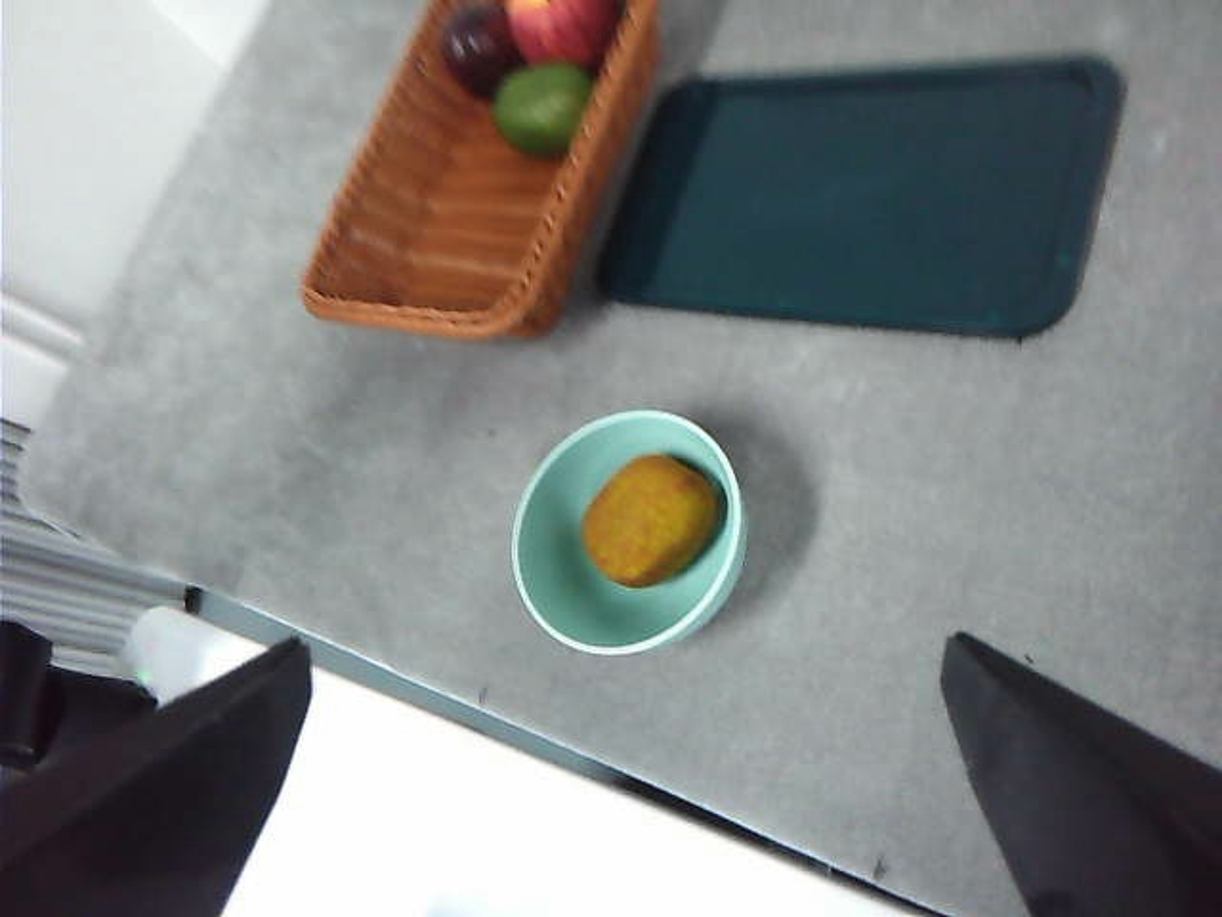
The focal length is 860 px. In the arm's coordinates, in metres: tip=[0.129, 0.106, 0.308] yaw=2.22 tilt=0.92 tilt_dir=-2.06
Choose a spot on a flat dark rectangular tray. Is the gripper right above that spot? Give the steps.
Flat dark rectangular tray: at (869, 191)
Where the gripper would land: (969, 794)
Offset right in the picture ≈ -0.001 m
Offset up in the picture ≈ 0.307 m
Picture right, in the arm's axes = (cos(yaw), sin(yaw)) = (cos(2.22), sin(2.22)) = (-0.605, 0.797)
Picture up, in the arm's axes = (-sin(yaw), cos(yaw)) = (-0.797, -0.605)
Move = offset right × picture right + offset up × picture up = -0.001 × (-0.605, 0.797) + 0.307 × (-0.797, -0.605) = (-0.244, -0.187) m
New position = tip + move = (0.129, 0.106) + (-0.244, -0.187) = (-0.115, -0.081) m
Length of the move = √((-0.244)² + (-0.187)²) = 0.307 m
Lined up (within 0.02 m)? 0.307 ≥ 0.02, so no
